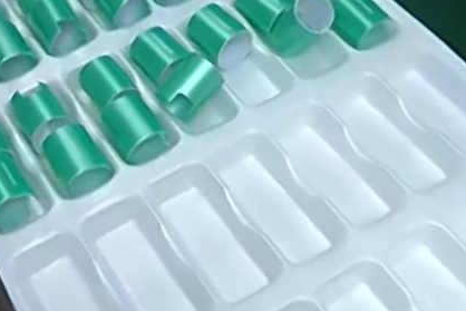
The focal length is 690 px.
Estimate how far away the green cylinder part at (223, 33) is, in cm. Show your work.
Opposite edges: (195, 11), (243, 59)
Real size ≈ 4.7 cm
Size in the image = √((243 - 195)² + (59 - 11)²) = 68 px
Distance = focal length · real size / size in the image = 690 · 4.7 / 68 = 47.7 cm
